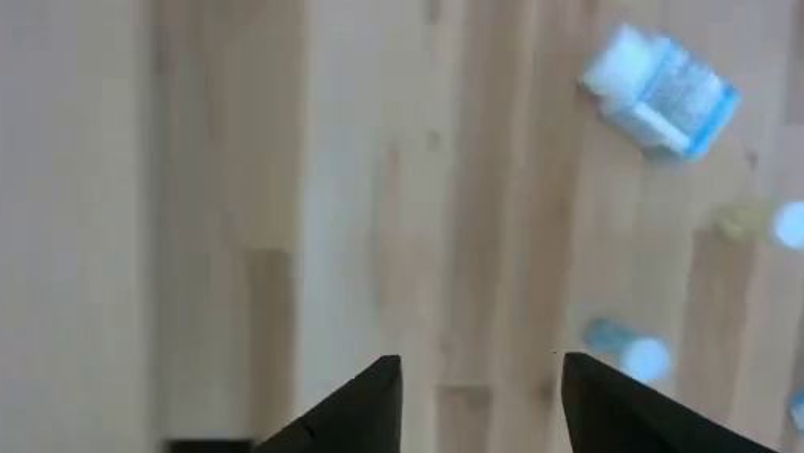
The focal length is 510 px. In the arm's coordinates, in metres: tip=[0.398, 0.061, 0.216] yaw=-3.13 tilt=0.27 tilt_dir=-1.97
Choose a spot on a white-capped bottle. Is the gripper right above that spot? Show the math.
White-capped bottle: pixel (670, 101)
Spot straight below the gripper: (415, 283)
Offset right in the image ≈ 0.144 m
Offset up in the image ≈ 0.107 m
Image right, in the arm's axes = (cos(yaw), sin(yaw)) = (cos(-3.13), sin(-3.13)) = (-1.000, -0.012)
Image up, in the arm's axes = (-sin(yaw), cos(yaw)) = (0.012, -1.000)
Move = offset right × image right + offset up × image up = 0.144 × (-1.000, -0.012) + 0.107 × (0.012, -1.000) = (-0.143, -0.109) m
Goal = tip + move = (0.398, 0.061) + (-0.143, -0.109) = (0.255, -0.048) m
Distance to move = √((-0.143)² + (-0.109)²) = 0.180 m
Lined up (within 0.02 m)? 0.180 ≥ 0.02, so no
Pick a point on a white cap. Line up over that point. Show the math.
White cap: pixel (796, 218)
Spot straight below the gripper: (415, 283)
Offset right in the image ≈ 0.212 m
Offset up in the image ≈ 0.041 m
Image right, in the arm's axes = (cos(yaw), sin(yaw)) = (cos(-3.13), sin(-3.13)) = (-1.000, -0.012)
Image up, in the arm's axes = (-sin(yaw), cos(yaw)) = (0.012, -1.000)
Move = offset right × image right + offset up × image up = 0.212 × (-1.000, -0.012) + 0.041 × (0.012, -1.000) = (-0.212, -0.044) m
Goal = tip + move = (0.398, 0.061) + (-0.212, -0.044) = (0.186, 0.017) m
Distance to move = √((-0.212)² + (-0.044)²) = 0.217 m
Lined up already (within 0.02 m)? 0.217 ≥ 0.02, so no
